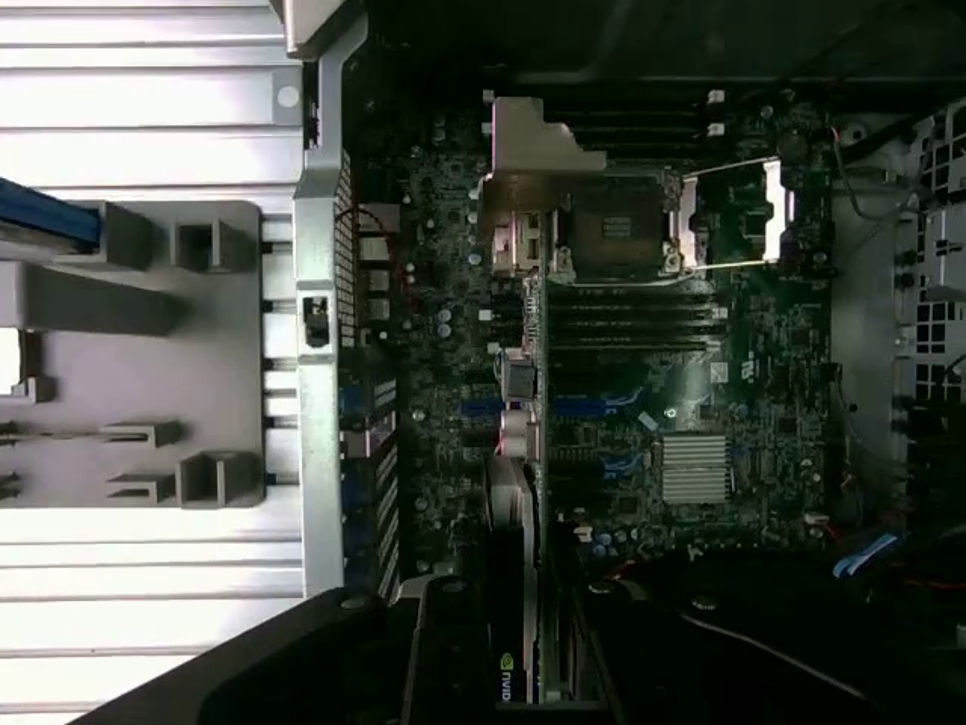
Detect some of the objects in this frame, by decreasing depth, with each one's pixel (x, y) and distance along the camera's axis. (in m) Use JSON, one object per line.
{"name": "green motherboard", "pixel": [689, 413], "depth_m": 0.387}
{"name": "blue flat part", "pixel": [628, 462], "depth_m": 0.387}
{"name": "blue flat part", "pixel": [476, 408], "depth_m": 0.386}
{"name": "blue flat part", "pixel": [560, 407], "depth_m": 0.385}
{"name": "silver heat sink", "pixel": [695, 467], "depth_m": 0.383}
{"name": "blue flat part", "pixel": [91, 215], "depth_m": 0.351}
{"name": "blue flat part", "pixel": [356, 536], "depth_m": 0.277}
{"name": "blue flat part", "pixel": [358, 573], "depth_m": 0.276}
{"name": "blue flat part", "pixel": [353, 493], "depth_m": 0.276}
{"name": "blue flat part", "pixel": [350, 397], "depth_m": 0.274}

